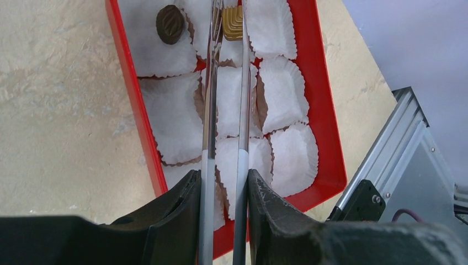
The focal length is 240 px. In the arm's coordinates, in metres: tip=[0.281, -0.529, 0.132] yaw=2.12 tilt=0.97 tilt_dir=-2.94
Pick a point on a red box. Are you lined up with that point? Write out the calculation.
Red box: at (330, 182)
Spot straight below the gripper: (184, 165)
Offset right in the picture ≈ 0.175 m
Offset up in the picture ≈ -0.024 m
Picture right, in the arm's axes = (cos(yaw), sin(yaw)) = (cos(2.12), sin(2.12)) = (-0.522, 0.853)
Picture up, in the arm's axes = (-sin(yaw), cos(yaw)) = (-0.853, -0.522)
Move = offset right × picture right + offset up × picture up = 0.175 × (-0.522, 0.853) + (-0.024) × (-0.853, -0.522) = (-0.071, 0.162) m
Goal = tip + move = (0.281, -0.529) + (-0.071, 0.162) = (0.210, -0.367) m
Length of the move = √((-0.071)² + 0.162²) = 0.177 m
Lined up (within 0.02 m)? 0.177 ≥ 0.02, so no
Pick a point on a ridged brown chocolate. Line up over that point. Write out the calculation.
Ridged brown chocolate: at (169, 17)
Spot straight below the gripper: (184, 165)
Offset right in the picture ≈ -0.020 m
Offset up in the picture ≈ 0.140 m
Picture right, in the arm's axes = (cos(yaw), sin(yaw)) = (cos(2.12), sin(2.12)) = (-0.522, 0.853)
Picture up, in the arm's axes = (-sin(yaw), cos(yaw)) = (-0.853, -0.522)
Move = offset right × picture right + offset up × picture up = -0.020 × (-0.522, 0.853) + 0.140 × (-0.853, -0.522) = (-0.109, -0.090) m
Goal = tip + move = (0.281, -0.529) + (-0.109, -0.090) = (0.172, -0.619) m
Length of the move = √((-0.109)² + (-0.090)²) = 0.141 m
Lined up already (within 0.02 m)? 0.141 ≥ 0.02, so no
